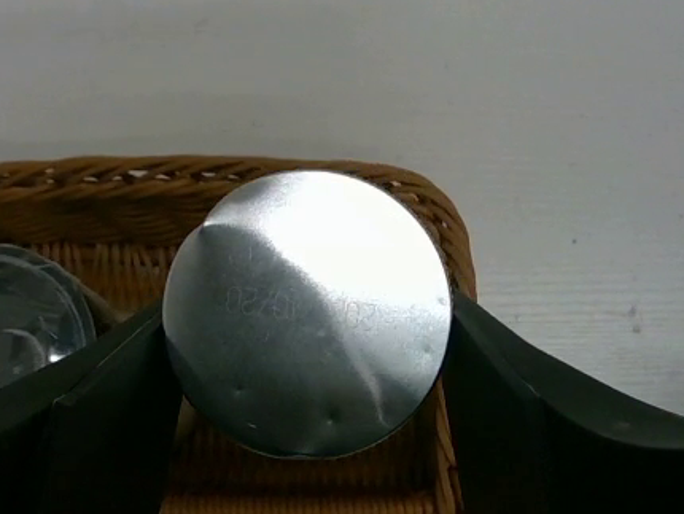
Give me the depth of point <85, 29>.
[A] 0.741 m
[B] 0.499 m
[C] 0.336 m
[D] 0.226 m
C
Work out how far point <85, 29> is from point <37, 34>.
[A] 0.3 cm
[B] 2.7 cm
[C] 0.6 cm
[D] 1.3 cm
B
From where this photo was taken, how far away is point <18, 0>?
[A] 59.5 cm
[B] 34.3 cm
B
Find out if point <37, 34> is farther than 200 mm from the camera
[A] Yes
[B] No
A
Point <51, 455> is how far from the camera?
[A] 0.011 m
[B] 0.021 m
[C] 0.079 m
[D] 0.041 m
C
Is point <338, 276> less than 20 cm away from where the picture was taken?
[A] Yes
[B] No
A
